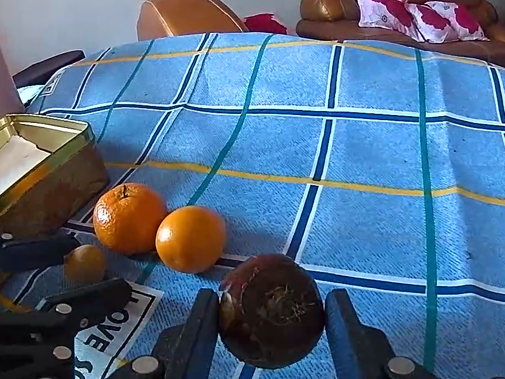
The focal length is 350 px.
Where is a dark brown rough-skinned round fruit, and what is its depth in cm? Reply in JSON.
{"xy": [270, 313], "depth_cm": 11.0}
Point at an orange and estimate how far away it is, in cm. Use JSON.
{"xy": [191, 237], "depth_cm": 17.2}
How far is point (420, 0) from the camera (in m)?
2.219
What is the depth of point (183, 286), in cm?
18.1
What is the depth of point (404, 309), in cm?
15.6
